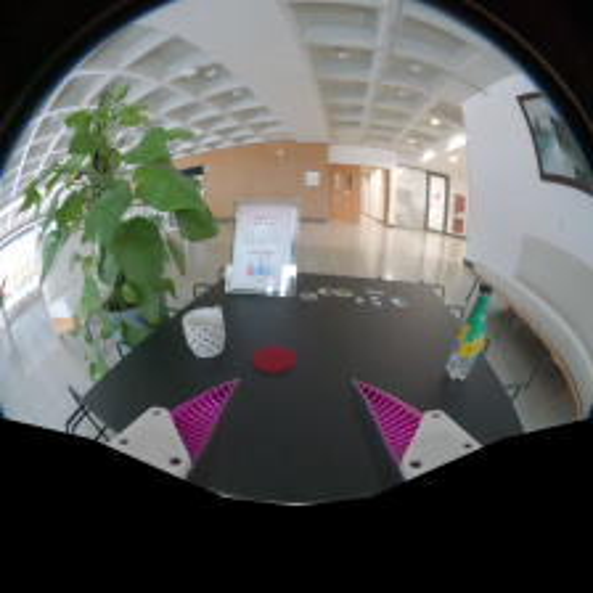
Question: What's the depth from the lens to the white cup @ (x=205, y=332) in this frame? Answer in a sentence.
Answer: The white cup @ (x=205, y=332) lies at roughly 0.432 m from the camera.

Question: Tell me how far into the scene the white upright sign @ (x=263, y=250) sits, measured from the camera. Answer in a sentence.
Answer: The camera depth at the white upright sign @ (x=263, y=250) is 0.776 m.

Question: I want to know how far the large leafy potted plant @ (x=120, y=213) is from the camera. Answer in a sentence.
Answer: Relative to the camera, the large leafy potted plant @ (x=120, y=213) sits at a depth of 0.388 m.

